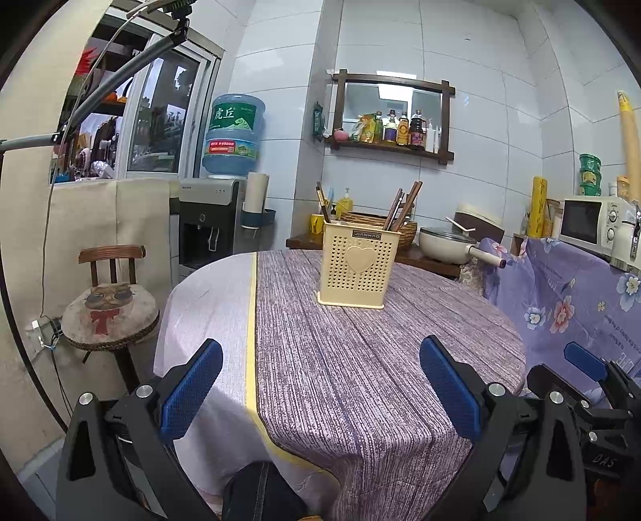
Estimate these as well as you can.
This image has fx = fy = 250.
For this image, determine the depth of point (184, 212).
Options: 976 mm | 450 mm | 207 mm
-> 976 mm
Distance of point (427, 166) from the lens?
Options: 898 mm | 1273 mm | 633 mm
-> 1273 mm
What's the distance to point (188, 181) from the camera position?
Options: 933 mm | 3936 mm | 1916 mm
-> 933 mm
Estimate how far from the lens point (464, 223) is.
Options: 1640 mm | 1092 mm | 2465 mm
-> 1092 mm
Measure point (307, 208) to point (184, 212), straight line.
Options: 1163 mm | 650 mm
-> 650 mm
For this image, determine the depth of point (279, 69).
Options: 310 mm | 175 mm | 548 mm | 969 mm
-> 969 mm
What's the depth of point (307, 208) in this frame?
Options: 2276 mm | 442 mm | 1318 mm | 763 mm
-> 1318 mm
